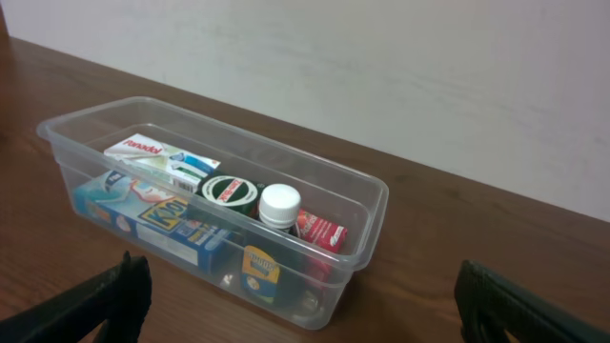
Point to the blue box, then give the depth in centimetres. (176, 228), 27.1 cm
